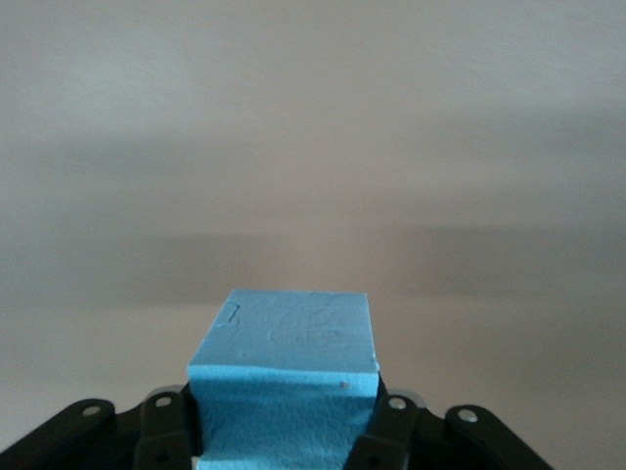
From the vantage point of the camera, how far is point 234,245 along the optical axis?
32.3 centimetres

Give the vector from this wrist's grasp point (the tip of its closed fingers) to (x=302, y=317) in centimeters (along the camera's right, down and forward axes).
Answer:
(0.5, -3.2, -2.0)

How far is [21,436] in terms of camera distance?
0.42 metres

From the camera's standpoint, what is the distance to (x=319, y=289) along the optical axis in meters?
0.33

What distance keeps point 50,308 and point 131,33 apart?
0.26m

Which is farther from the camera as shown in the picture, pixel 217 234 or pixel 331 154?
pixel 217 234

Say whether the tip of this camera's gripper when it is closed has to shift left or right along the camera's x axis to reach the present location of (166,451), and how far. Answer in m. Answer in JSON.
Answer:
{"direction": "left", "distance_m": 0.023}

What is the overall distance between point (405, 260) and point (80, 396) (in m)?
0.36

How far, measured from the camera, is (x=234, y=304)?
153mm

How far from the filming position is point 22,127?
305 millimetres

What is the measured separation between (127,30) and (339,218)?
0.690ft

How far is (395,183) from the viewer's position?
0.29 m

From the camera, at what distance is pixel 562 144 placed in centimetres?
27.5

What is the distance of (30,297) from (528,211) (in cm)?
44.9

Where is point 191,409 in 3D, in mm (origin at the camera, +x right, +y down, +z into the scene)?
(-40, 54, 120)

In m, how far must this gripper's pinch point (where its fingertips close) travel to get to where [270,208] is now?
0.17

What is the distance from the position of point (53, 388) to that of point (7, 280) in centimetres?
12.5

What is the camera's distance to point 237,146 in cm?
29.6

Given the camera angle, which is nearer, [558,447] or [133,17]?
[133,17]

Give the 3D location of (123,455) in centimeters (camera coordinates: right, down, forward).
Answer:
(-5.3, 6.0, 10.3)

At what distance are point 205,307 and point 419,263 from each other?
0.635 feet

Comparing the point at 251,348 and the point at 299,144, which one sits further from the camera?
the point at 299,144

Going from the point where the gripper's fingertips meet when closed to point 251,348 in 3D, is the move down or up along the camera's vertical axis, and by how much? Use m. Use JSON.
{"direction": "up", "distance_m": 0.026}

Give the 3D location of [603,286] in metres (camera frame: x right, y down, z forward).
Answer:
(0.236, 0.039, 0.308)

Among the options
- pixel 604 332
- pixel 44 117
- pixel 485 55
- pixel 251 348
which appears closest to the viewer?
pixel 251 348

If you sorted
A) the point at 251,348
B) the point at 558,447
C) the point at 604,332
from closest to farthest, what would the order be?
the point at 251,348 → the point at 604,332 → the point at 558,447

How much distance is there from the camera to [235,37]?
0.27 metres
